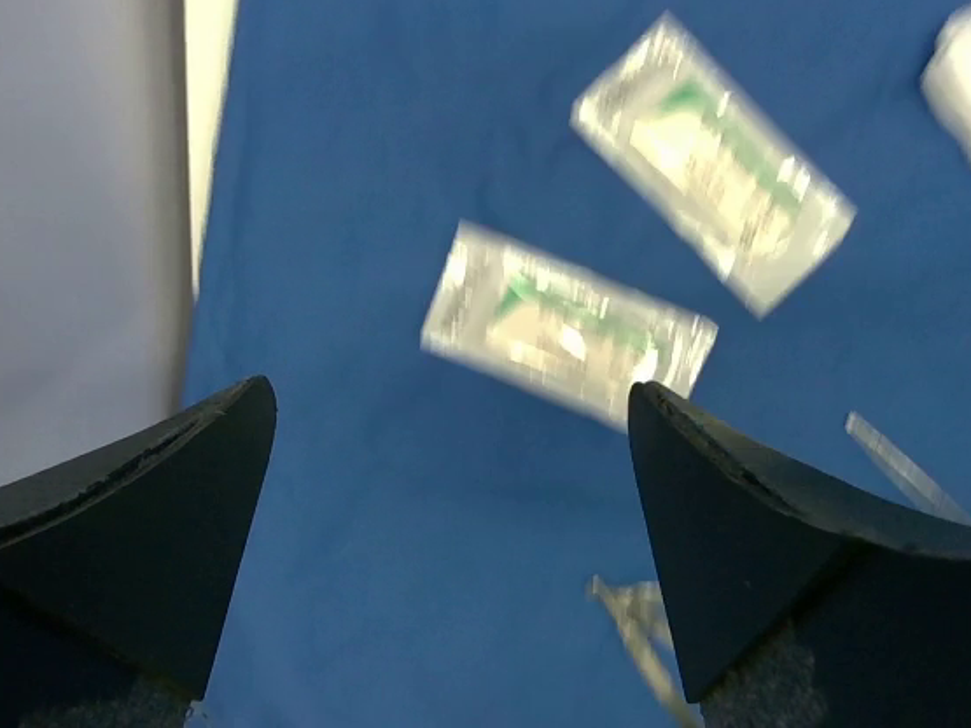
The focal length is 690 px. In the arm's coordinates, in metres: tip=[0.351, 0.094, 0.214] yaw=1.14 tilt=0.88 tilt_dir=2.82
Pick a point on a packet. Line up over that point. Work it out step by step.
Packet: pixel (520, 315)
Spot straight below the gripper: (523, 346)
Offset right in the image ≈ -0.001 m
Offset up in the image ≈ 0.015 m
Image right, in the arm's axes = (cos(yaw), sin(yaw)) = (cos(1.14), sin(1.14)) = (0.418, 0.909)
Image up, in the arm's axes = (-sin(yaw), cos(yaw)) = (-0.909, 0.418)
Move = offset right × image right + offset up × image up = -0.001 × (0.418, 0.909) + 0.015 × (-0.909, 0.418) = (-0.014, 0.005) m
New position = tip + move = (0.351, 0.094) + (-0.014, 0.005) = (0.337, 0.099) m
Distance to move = √((-0.014)² + 0.005²) = 0.015 m
Lined up already (within 0.02 m)? 0.015 < 0.02, so yes
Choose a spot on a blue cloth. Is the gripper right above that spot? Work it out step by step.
Blue cloth: pixel (427, 28)
Spot straight below the gripper: (523, 346)
Offset right in the image ≈ -0.047 m
Offset up in the image ≈ 0.155 m
Image right, in the arm's axes = (cos(yaw), sin(yaw)) = (cos(1.14), sin(1.14)) = (0.418, 0.909)
Image up, in the arm's axes = (-sin(yaw), cos(yaw)) = (-0.909, 0.418)
Move = offset right × image right + offset up × image up = -0.047 × (0.418, 0.909) + 0.155 × (-0.909, 0.418) = (-0.161, 0.022) m
New position = tip + move = (0.351, 0.094) + (-0.161, 0.022) = (0.190, 0.116) m
Distance to move = √((-0.161)² + 0.022²) = 0.162 m
Lined up (within 0.02 m)? 0.162 ≥ 0.02, so no
